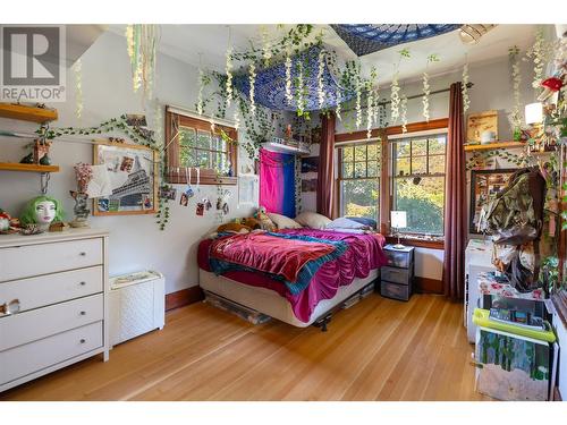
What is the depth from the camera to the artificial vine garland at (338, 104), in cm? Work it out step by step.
Edge pixels: (338, 87), (338, 119)
True span across the line of sight ≈ 34.5 cm
Span in the image = 119 - 87 = 32 px
Focal length ≈ 270 px
Depth = focal length * true span / span in the image = 270 * 34.5 / 32 = 291.1 cm
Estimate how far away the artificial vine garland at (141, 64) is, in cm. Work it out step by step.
Edge pixels: (146, 24), (146, 95)
True span across the line of sight ≈ 33.5 cm
Span in the image = 95 - 24 = 71 px
Depth = focal length * true span / span in the image = 270 * 33.5 / 71 = 127.4 cm
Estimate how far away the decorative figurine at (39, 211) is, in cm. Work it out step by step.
Edge pixels: (20, 214), (62, 214)
True span across the line of sight ≈ 30.5 cm
Span in the image = 62 - 20 = 42 px
Depth = focal length * true span / span in the image = 270 * 30.5 / 42 = 196.1 cm
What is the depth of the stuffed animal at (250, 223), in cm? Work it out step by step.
Edge pixels: (240, 223), (259, 223)
True span across the line of sight ≈ 24.9 cm
Span in the image = 259 - 240 = 19 px
Depth = focal length * true span / span in the image = 270 * 24.9 / 19 = 353.8 cm
